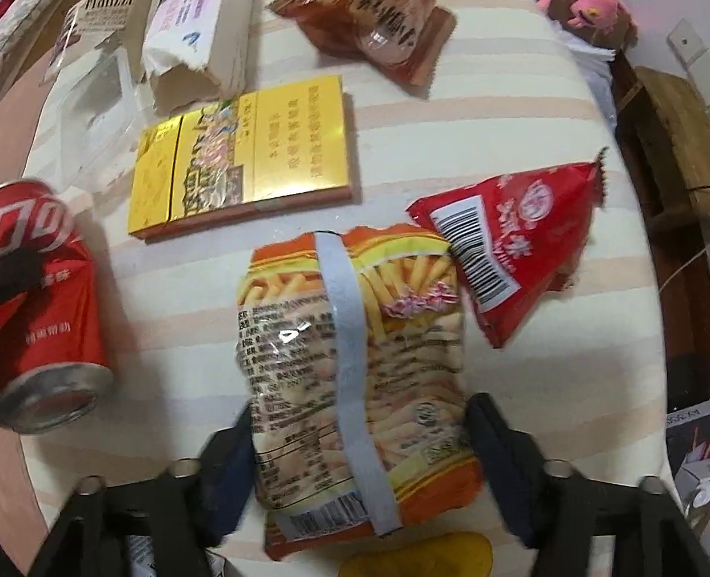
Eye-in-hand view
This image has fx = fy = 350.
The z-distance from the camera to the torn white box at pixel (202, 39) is 4.6 in.
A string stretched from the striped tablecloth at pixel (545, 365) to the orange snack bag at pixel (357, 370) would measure 2.9 in.
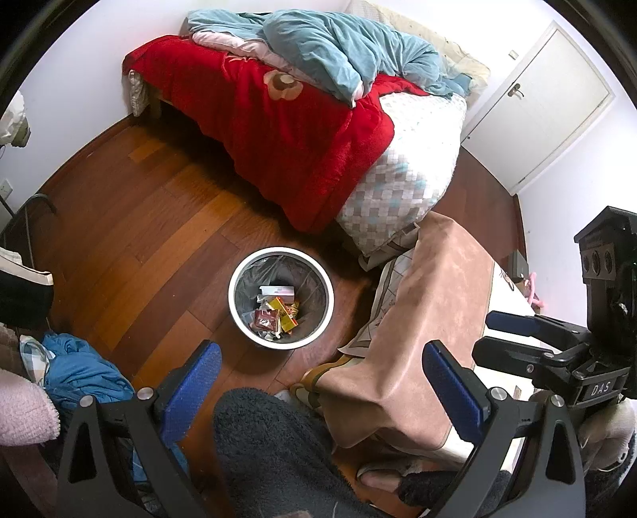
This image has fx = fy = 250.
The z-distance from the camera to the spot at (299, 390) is 25.3 in.
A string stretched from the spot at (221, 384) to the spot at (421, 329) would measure 23.7 in.
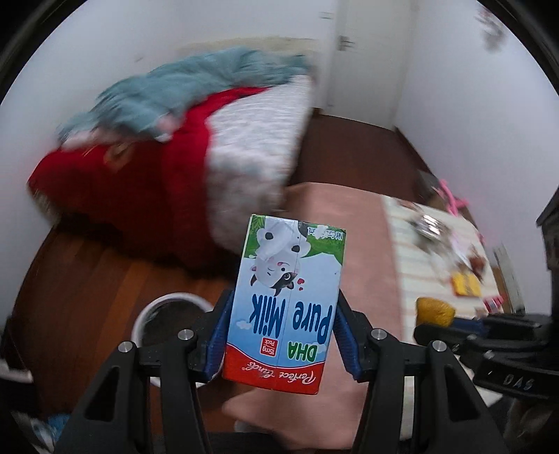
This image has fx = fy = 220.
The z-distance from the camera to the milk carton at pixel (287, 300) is 3.6 in.
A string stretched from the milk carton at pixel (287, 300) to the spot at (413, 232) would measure 19.1 in.
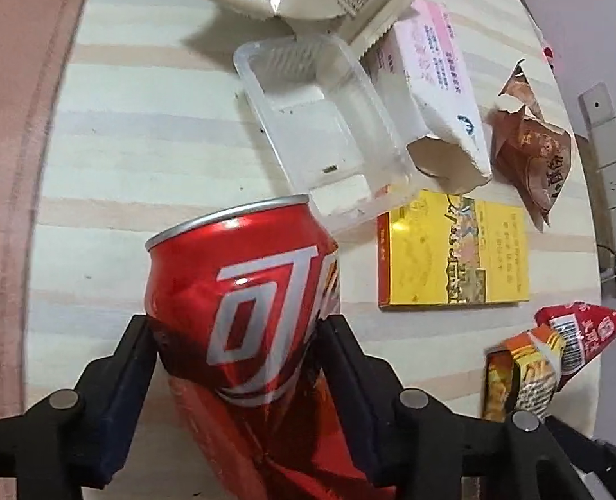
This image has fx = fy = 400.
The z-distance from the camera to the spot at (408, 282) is 7.0 in.
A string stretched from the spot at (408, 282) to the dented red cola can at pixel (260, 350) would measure 4.0 in.
